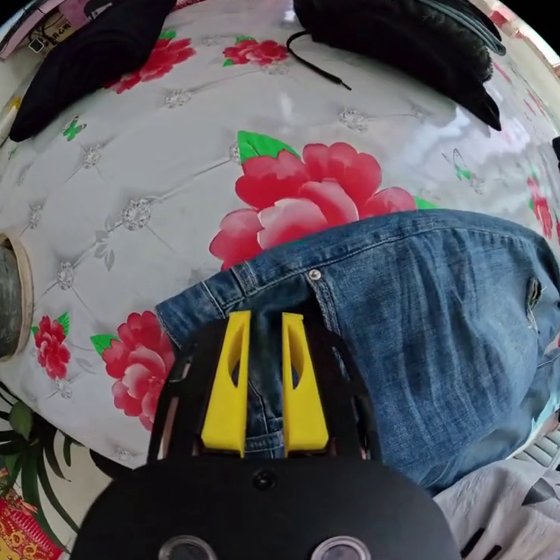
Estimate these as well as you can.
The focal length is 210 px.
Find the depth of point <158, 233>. 19.7 cm
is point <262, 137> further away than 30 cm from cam no
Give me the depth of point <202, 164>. 20.2 cm
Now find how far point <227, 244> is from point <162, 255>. 6.8 cm
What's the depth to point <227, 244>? 20.0 cm
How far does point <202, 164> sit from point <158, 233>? 8.5 cm
